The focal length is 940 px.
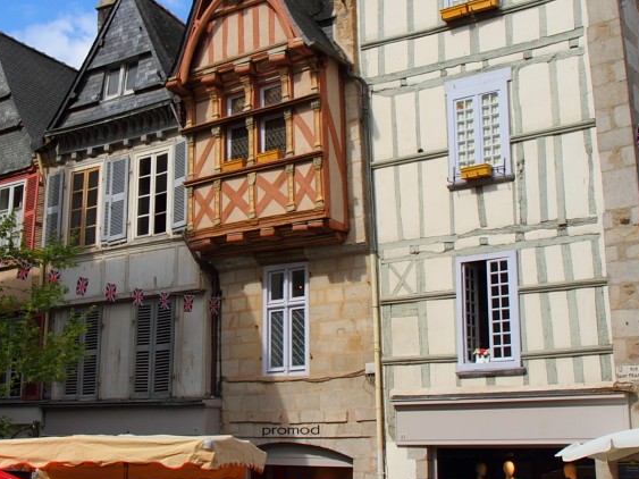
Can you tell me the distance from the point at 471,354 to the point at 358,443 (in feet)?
6.87

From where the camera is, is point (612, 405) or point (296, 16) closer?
point (612, 405)

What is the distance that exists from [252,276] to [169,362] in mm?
2043

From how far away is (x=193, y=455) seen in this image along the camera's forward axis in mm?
9052

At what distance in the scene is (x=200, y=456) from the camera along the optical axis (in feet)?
29.6

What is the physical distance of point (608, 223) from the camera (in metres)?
12.2

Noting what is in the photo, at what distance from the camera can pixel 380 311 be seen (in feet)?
44.9

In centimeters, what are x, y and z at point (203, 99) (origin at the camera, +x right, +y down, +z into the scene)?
(-192, -233, 1553)

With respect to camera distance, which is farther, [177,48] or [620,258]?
[177,48]

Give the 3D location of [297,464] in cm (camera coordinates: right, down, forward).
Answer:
(-33, 332, 1400)

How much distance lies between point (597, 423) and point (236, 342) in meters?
5.71

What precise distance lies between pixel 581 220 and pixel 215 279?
19.5 feet

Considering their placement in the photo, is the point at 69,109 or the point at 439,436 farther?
the point at 69,109

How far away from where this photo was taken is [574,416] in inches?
465

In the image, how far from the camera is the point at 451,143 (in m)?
13.5

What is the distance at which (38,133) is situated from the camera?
59.7 feet

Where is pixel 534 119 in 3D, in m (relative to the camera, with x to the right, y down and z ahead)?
(2.90, -1.63, 13.07)

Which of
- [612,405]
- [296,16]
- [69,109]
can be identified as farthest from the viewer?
[69,109]

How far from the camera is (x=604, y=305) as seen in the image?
12.1m

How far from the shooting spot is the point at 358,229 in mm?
14019

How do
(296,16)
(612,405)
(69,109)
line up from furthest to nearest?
(69,109) > (296,16) > (612,405)

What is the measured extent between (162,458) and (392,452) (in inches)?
191

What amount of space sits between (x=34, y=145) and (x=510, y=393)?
10.3 metres
